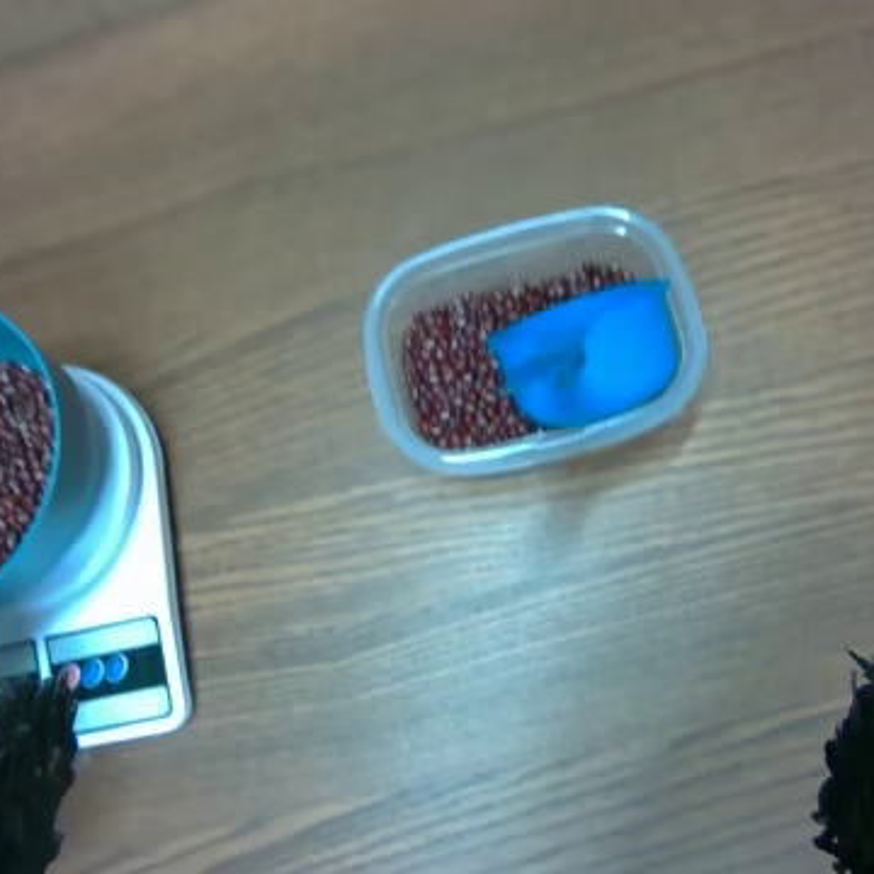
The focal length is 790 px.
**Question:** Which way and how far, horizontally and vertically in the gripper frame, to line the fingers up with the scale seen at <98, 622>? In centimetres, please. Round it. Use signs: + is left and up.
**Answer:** (20, -20)

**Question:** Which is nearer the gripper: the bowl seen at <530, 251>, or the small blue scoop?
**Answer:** small blue scoop

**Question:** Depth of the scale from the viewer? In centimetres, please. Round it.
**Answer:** 43

